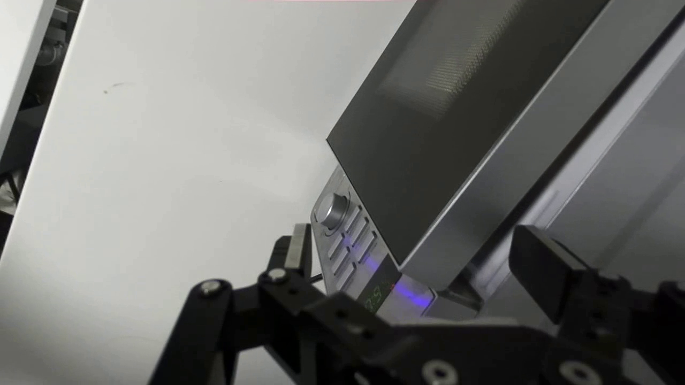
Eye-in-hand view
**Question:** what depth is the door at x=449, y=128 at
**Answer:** Roughly 19.0 cm.

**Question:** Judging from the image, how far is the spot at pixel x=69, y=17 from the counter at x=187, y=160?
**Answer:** My estimate is 30.5 cm.

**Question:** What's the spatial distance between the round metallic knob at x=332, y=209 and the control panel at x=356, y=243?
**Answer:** My estimate is 5.5 cm.

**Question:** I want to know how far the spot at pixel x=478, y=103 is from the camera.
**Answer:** I'd estimate 17.8 cm.

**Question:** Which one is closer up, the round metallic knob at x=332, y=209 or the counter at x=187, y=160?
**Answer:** The closer one is the round metallic knob.

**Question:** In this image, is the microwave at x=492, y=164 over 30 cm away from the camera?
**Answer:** No

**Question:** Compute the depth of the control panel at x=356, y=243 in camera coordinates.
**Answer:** Close to 26.9 cm.

